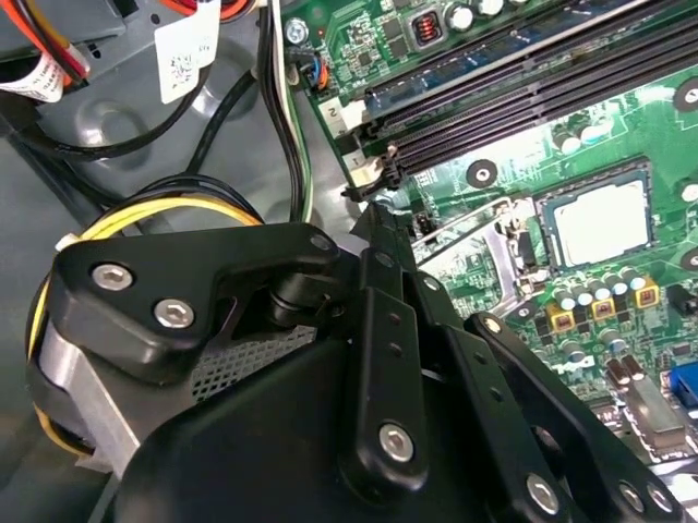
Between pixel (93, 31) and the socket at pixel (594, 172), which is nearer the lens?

pixel (93, 31)

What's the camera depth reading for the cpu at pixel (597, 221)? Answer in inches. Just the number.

6.6

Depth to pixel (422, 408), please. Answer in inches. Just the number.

2.9

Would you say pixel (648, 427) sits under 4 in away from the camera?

No

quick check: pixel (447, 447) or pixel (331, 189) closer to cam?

pixel (447, 447)

